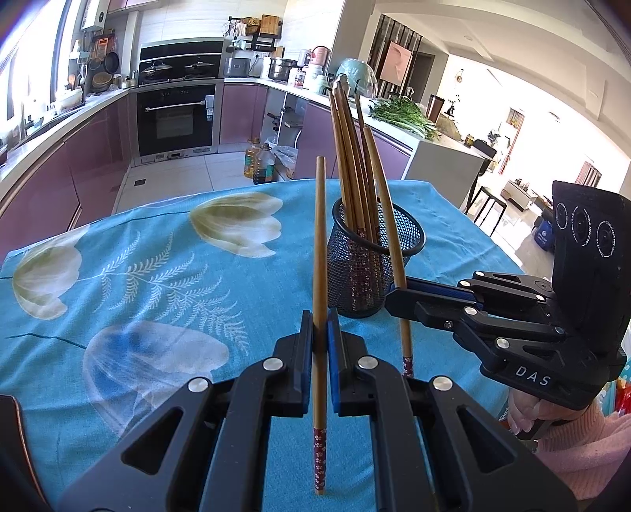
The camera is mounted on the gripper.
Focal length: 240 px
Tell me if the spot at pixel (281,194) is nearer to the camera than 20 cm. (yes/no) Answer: No
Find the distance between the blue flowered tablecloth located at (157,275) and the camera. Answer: Roughly 22.3 cm
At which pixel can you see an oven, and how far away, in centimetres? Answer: (176,117), 168.3 cm
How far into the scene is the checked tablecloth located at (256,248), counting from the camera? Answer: Not in view
